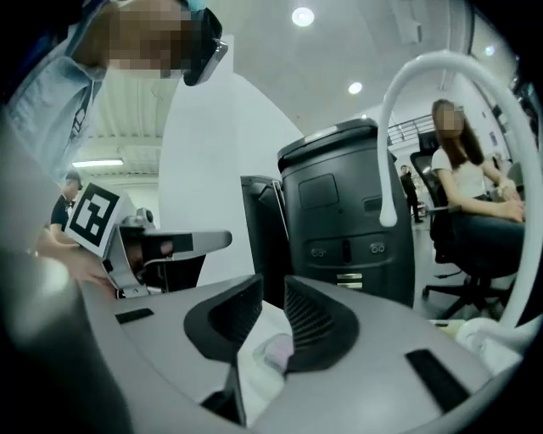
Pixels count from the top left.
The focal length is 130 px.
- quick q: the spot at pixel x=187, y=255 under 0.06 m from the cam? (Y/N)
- N.
